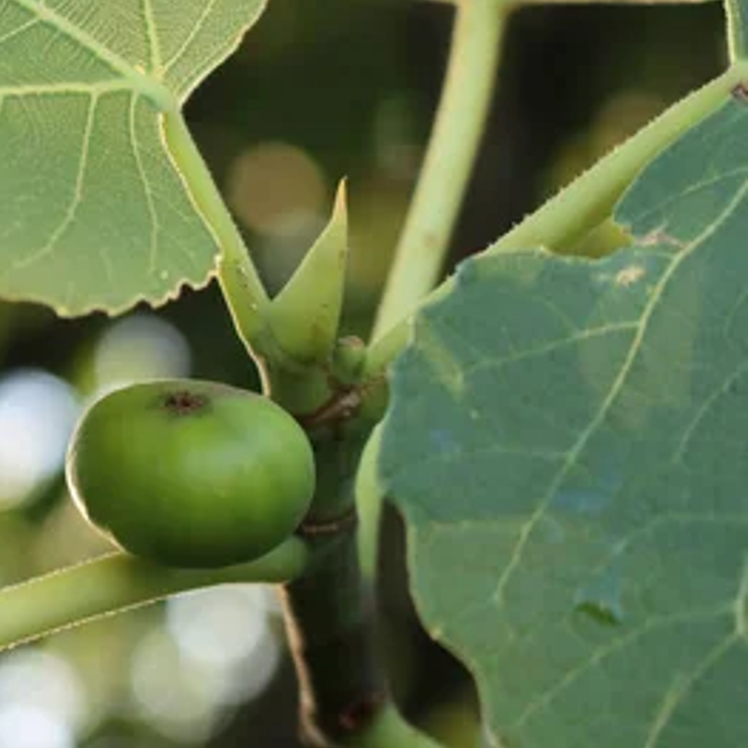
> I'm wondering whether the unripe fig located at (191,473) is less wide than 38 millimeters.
Yes
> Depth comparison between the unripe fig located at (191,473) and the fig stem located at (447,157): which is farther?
fig stem
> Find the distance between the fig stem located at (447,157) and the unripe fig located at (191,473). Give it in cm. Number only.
9
